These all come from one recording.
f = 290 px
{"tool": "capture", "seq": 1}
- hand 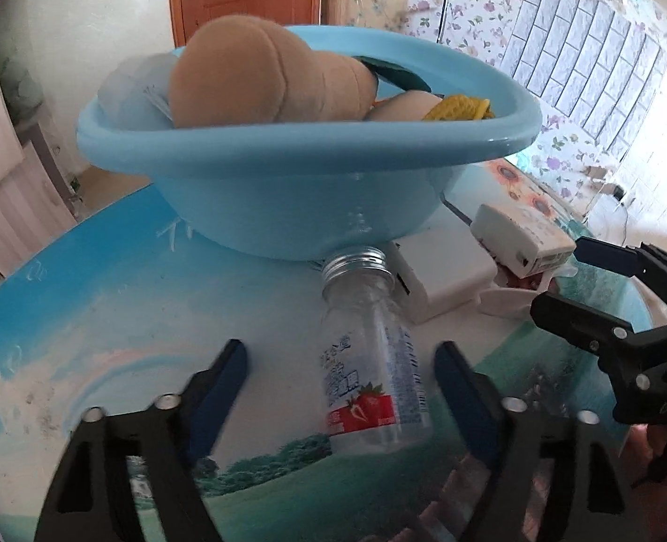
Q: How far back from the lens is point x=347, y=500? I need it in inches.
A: 3.4
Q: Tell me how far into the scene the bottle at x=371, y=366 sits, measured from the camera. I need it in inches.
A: 3.3
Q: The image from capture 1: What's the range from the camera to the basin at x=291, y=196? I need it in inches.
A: 3.3
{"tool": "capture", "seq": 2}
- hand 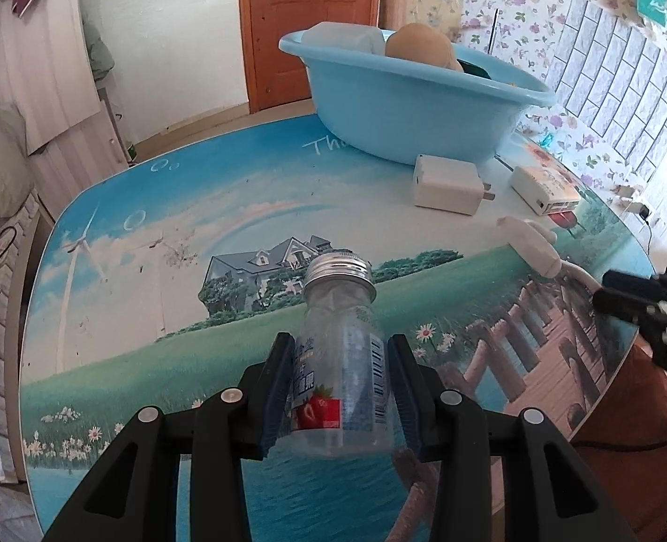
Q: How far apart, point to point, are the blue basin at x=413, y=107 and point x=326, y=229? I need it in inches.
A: 3.8
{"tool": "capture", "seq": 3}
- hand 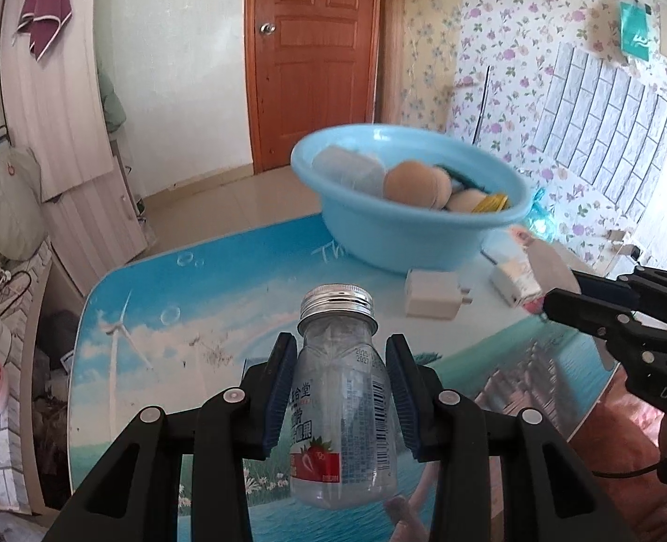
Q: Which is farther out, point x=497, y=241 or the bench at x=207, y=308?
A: point x=497, y=241
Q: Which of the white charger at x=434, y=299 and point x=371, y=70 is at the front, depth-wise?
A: white charger at x=434, y=299
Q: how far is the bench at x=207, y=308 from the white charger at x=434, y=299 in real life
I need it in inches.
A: 7.8
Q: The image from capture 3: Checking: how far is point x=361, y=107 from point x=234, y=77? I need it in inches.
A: 35.7
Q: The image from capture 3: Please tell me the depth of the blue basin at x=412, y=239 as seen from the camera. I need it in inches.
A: 8.6
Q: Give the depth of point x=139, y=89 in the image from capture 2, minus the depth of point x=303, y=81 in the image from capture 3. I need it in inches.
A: -17.9
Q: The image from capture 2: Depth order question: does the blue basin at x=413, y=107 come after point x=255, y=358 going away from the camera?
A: yes
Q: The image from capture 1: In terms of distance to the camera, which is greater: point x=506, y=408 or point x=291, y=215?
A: point x=291, y=215
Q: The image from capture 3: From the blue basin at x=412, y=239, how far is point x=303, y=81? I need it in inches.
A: 64.6
